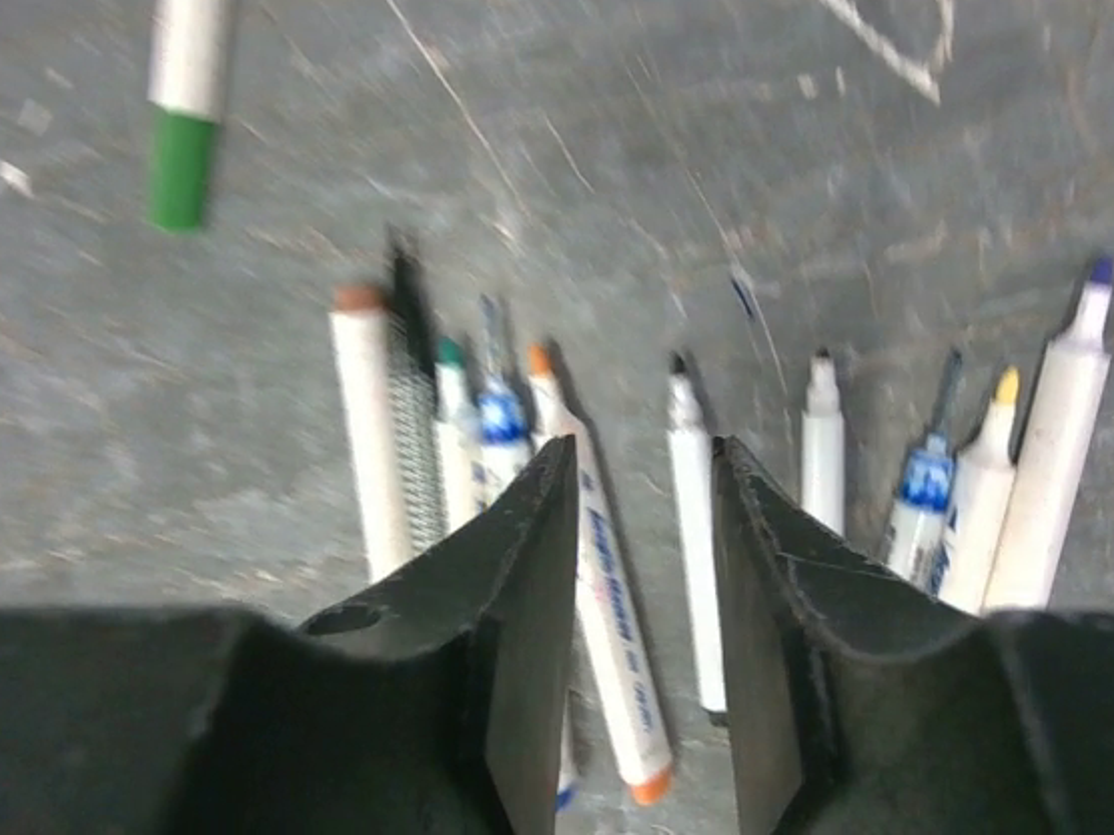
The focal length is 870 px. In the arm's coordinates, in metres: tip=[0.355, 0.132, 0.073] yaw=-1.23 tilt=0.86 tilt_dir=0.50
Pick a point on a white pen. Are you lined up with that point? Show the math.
White pen: pixel (686, 479)
Going straight down, the gripper lands at: (690, 418)
Error right in the picture ~ -0.001 m
Error up in the picture ~ -0.015 m
Picture right, in the arm's axes = (cos(yaw), sin(yaw)) = (cos(-1.23), sin(-1.23)) = (0.334, -0.942)
Picture up, in the arm's axes = (-sin(yaw), cos(yaw)) = (0.942, 0.334)
Move = error right * picture right + error up * picture up = -0.001 * (0.334, -0.942) + (-0.015) * (0.942, 0.334) = (-0.014, -0.004) m
New position = tip + move = (0.355, 0.132) + (-0.014, -0.004) = (0.341, 0.128) m
Length of the move = sqrt((-0.014)**2 + (-0.004)**2) = 0.015 m
Lined up (within 0.02 m)? 0.015 < 0.02, so yes
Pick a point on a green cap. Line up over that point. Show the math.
Green cap: pixel (183, 135)
Going straight down, the gripper lands at: (690, 418)
Error right in the picture ~ -0.129 m
Error up in the picture ~ 0.070 m
Picture right, in the arm's axes = (cos(yaw), sin(yaw)) = (cos(-1.23), sin(-1.23)) = (0.334, -0.942)
Picture up, in the arm's axes = (-sin(yaw), cos(yaw)) = (0.942, 0.334)
Move = error right * picture right + error up * picture up = -0.129 * (0.334, -0.942) + 0.070 * (0.942, 0.334) = (0.023, 0.145) m
New position = tip + move = (0.355, 0.132) + (0.023, 0.145) = (0.378, 0.277) m
Length of the move = sqrt(0.023**2 + 0.145**2) = 0.147 m
Lined up to begin with (within 0.02 m)? 0.147 >= 0.02, so no
